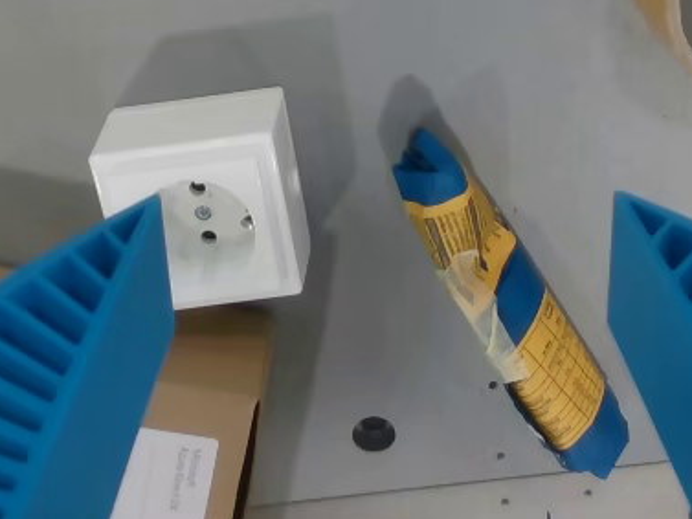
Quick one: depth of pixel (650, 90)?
39.7 cm, roughly.
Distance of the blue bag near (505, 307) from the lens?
Depth: 40.4 cm.
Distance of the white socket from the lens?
Around 38.0 cm.
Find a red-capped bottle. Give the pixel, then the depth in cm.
This image doesn't seem to have a red-capped bottle in it.
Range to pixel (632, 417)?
About 46.2 cm.
